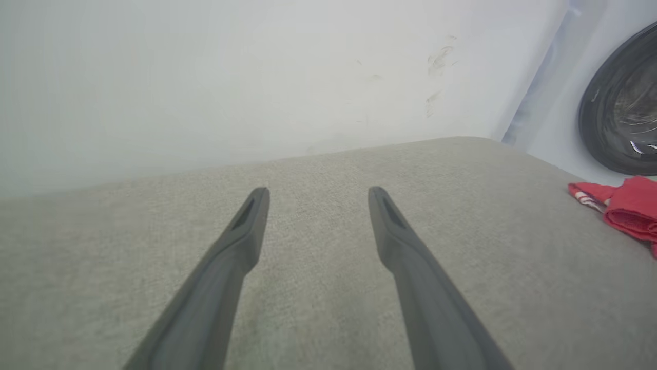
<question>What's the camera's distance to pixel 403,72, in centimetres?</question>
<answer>58 centimetres.</answer>
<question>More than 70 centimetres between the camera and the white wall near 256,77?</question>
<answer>No.</answer>
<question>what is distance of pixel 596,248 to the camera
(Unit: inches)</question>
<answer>9 inches.</answer>
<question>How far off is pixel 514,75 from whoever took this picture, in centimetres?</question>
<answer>77 centimetres.</answer>
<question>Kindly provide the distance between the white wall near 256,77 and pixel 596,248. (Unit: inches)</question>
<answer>19 inches.</answer>
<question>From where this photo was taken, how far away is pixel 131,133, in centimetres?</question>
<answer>38 centimetres.</answer>
